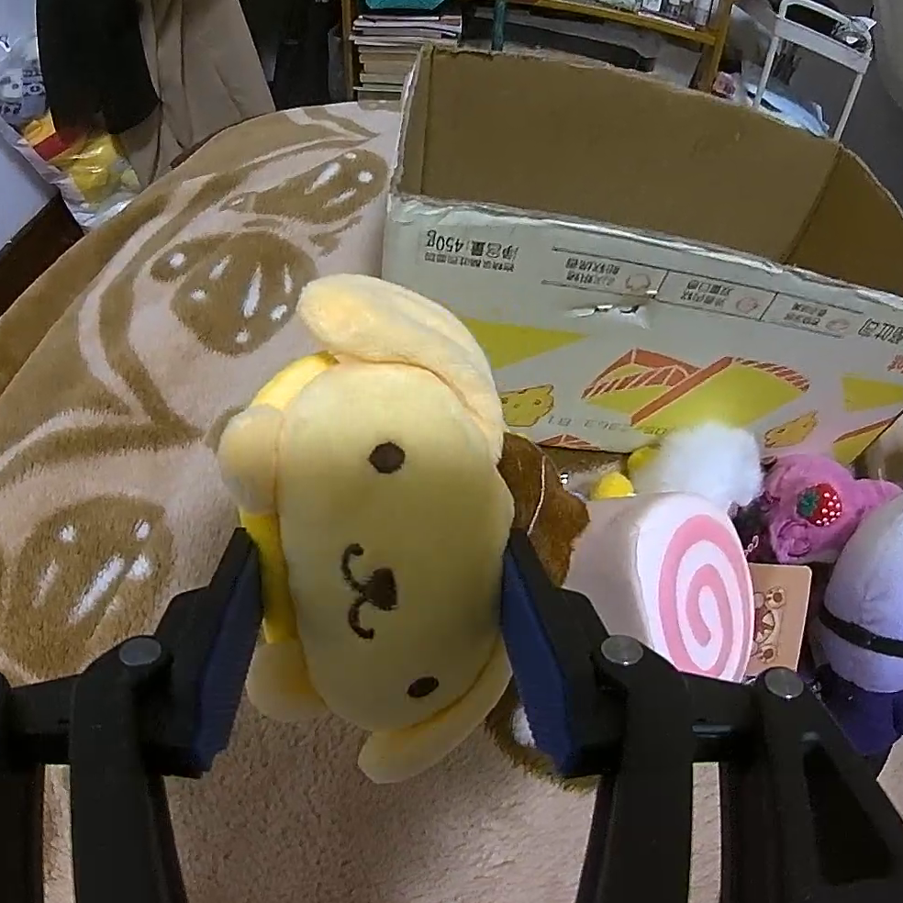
Question: If the yellow dog plush at [365, 484] were stacked directly on top of the pink swirl roll plush at [661, 566], which way would the yellow dog plush at [365, 484] have to shift sideways in the image: right or left?
[1] right
[2] left
Answer: 1

Question: To decrease the gap between the yellow dog plush at [365, 484] and the pink swirl roll plush at [661, 566] by moving only the yellow dog plush at [365, 484], do I sweep it right or left in the image?
[1] left
[2] right
Answer: 2

Question: Once the photo is flipped left to right, which side of the frame holds the cardboard box at [651, 255], left or right?
[1] left
[2] right
Answer: 1

Question: In which direction, right or left, would the cardboard box at [651, 255] travel across the frame if it were brought toward the middle?
[1] right
[2] left
Answer: 2

